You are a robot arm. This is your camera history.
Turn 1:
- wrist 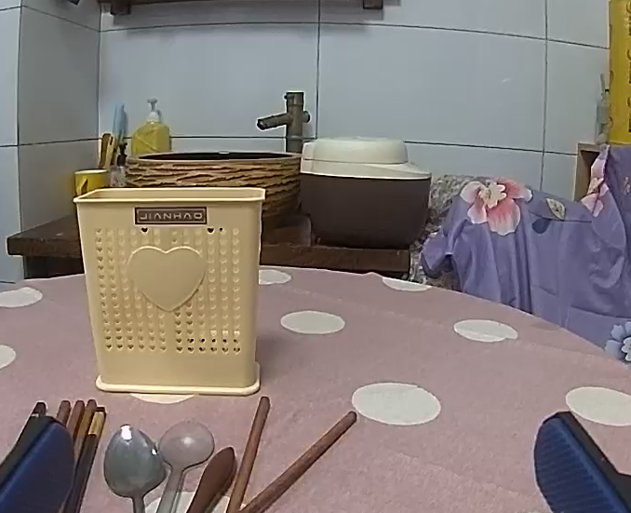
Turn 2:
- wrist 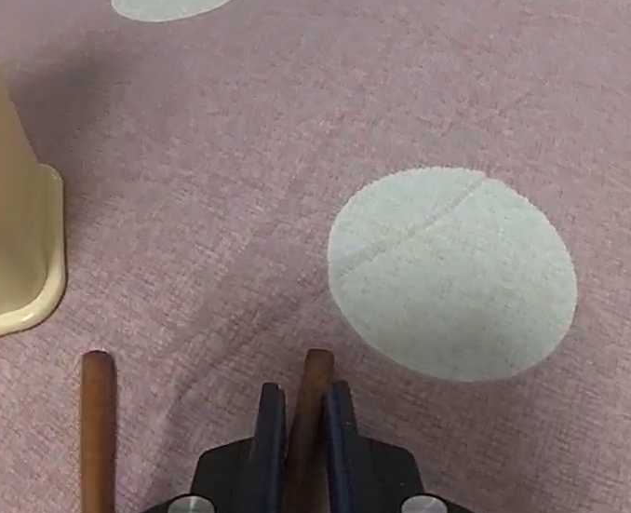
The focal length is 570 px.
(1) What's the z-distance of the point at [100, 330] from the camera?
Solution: 0.145 m
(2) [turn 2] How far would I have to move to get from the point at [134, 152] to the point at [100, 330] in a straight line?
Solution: 0.068 m
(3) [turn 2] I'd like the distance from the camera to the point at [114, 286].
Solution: 0.154 m
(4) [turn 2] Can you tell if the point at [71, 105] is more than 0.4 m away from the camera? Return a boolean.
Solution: false
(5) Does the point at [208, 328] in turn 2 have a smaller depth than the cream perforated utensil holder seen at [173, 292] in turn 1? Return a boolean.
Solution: true
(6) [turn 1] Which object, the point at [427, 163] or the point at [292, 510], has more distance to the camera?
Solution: the point at [427, 163]
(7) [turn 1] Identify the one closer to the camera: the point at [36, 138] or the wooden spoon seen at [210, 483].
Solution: the wooden spoon seen at [210, 483]
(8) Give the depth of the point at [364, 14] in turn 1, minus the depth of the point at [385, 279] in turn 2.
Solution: 1.211 m
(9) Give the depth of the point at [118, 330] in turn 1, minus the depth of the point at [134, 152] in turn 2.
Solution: 0.242 m
